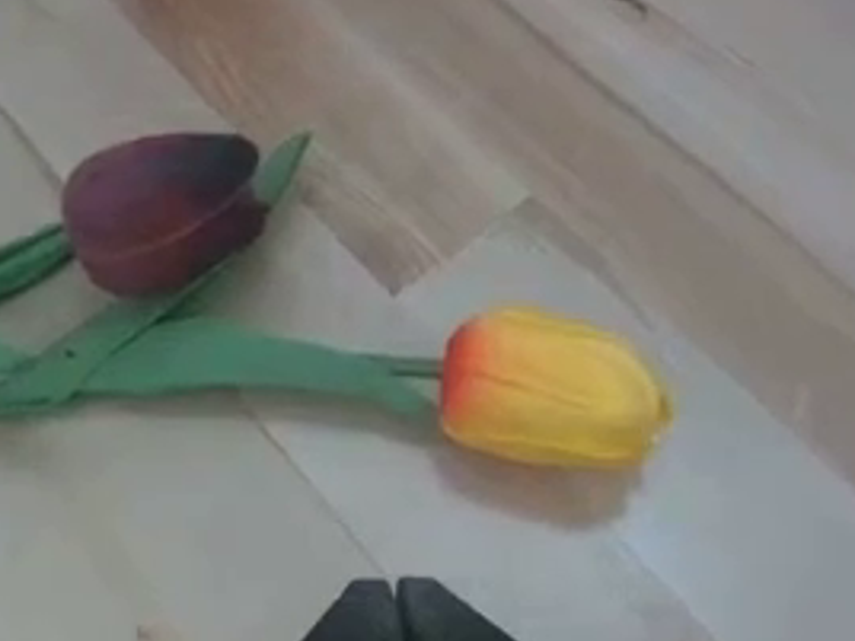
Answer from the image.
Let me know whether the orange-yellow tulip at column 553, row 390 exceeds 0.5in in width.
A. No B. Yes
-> B. Yes
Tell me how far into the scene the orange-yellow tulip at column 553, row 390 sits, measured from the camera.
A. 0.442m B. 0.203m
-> B. 0.203m
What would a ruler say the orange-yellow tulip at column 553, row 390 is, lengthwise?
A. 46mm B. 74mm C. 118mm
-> A. 46mm
